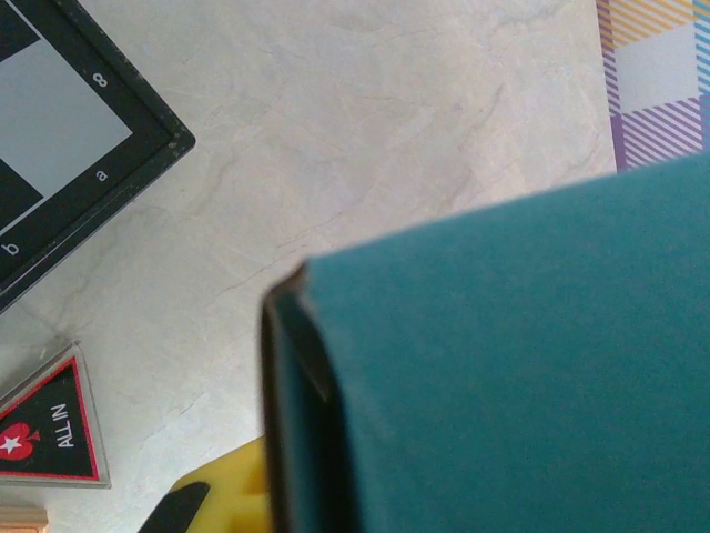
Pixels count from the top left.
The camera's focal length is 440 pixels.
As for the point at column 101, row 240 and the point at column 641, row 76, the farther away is the point at column 641, row 76.
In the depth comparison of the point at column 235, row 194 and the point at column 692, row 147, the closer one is the point at column 235, row 194.
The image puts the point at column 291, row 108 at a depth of 26.4 cm.
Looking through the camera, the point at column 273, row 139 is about 25.7 cm away.
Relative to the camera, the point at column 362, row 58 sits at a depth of 29.8 cm.
